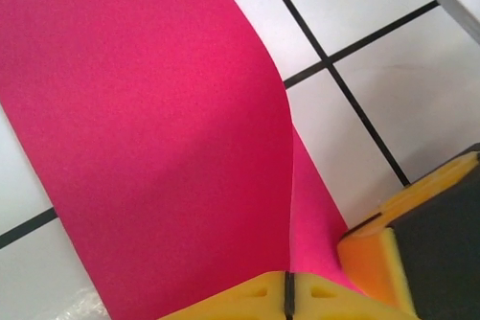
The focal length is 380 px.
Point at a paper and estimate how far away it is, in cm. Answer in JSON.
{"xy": [136, 83], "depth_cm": 14.6}
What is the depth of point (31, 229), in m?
0.126
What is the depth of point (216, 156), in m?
0.150
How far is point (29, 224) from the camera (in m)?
0.126
